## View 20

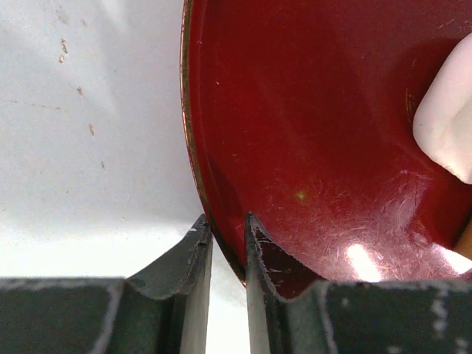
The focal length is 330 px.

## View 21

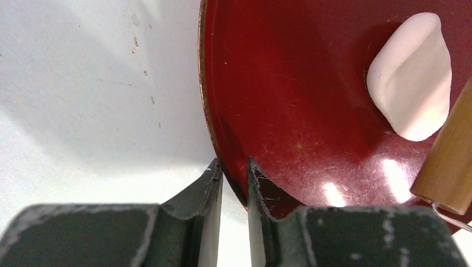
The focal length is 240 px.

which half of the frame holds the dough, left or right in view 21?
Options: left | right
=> right
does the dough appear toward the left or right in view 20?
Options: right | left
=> right
